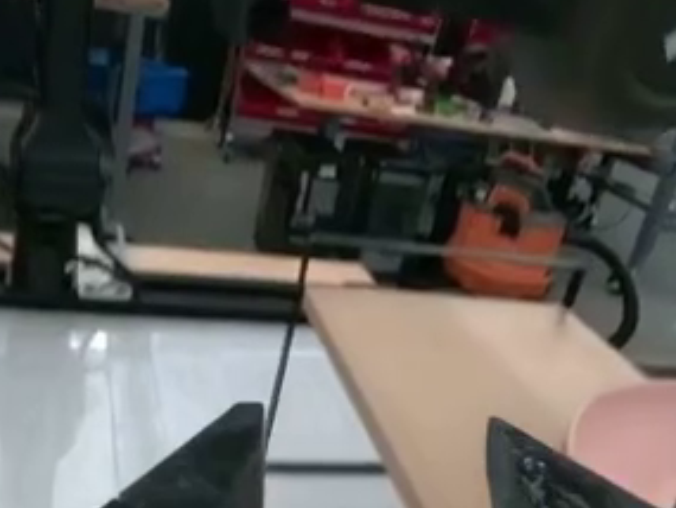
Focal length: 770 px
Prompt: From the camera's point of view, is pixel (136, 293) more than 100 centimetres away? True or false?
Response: false

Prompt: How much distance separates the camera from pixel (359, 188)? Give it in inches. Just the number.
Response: 120.4

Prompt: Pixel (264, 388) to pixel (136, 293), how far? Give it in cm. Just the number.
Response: 17.3

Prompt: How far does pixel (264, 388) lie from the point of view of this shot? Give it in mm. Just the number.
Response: 642

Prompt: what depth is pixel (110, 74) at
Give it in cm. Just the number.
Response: 287.8

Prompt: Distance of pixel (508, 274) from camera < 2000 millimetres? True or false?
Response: false

